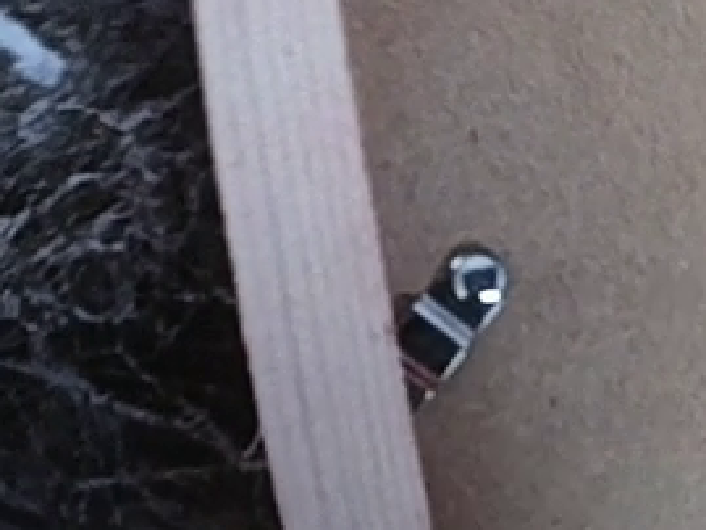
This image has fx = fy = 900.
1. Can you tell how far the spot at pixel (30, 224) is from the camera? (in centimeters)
~11.1 centimeters
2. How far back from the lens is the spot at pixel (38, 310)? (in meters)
~0.110 meters
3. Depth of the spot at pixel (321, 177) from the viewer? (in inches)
~3.1 inches
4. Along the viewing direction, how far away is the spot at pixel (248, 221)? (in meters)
~0.078 meters
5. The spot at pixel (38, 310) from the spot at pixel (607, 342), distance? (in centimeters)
~7.0 centimeters
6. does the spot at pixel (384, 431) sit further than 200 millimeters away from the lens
no
